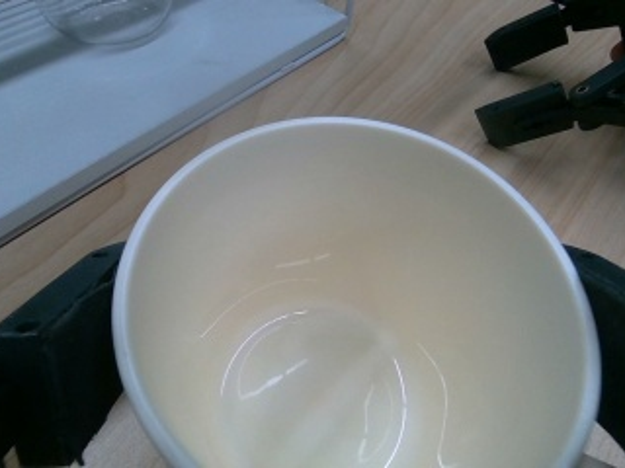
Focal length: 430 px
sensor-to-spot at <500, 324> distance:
9.1 cm
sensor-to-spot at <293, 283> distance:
12.2 cm
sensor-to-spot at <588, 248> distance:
19.8 cm
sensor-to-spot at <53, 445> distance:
6.3 cm
